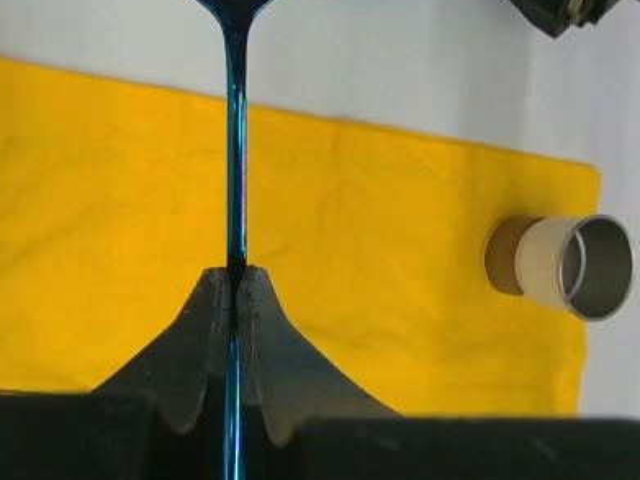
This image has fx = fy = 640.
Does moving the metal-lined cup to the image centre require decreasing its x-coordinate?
Yes.
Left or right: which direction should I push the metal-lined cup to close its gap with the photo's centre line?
Left.
